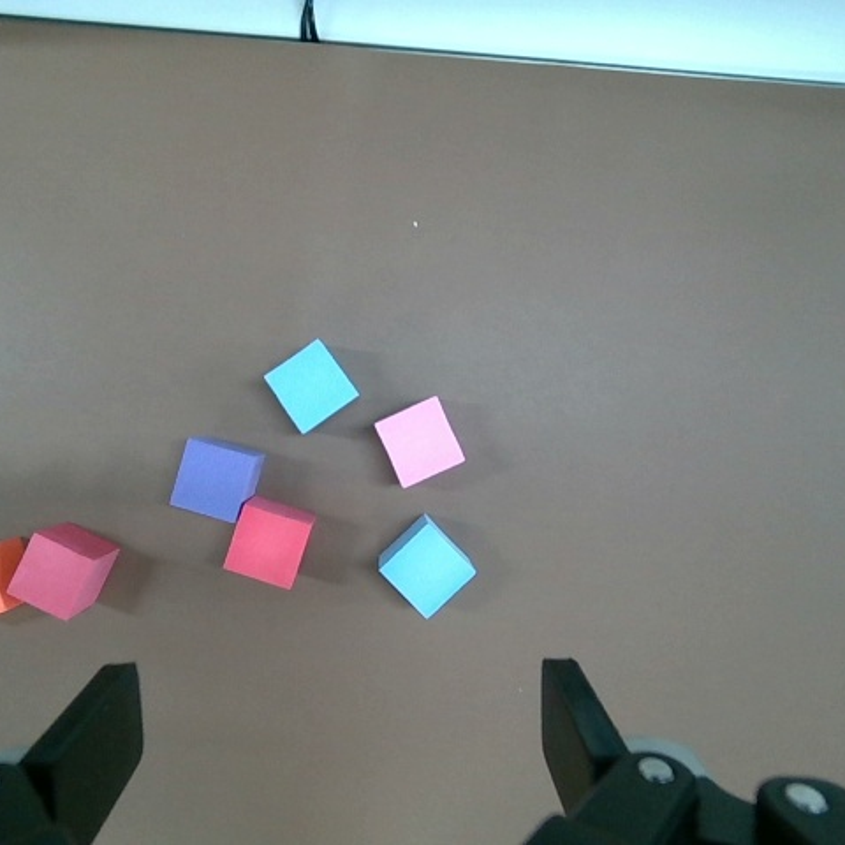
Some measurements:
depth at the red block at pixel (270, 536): 23 inches
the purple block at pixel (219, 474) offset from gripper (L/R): left by 5 inches
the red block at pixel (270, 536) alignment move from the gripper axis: left by 3 inches; down by 3 inches
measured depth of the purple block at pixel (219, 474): 23 inches
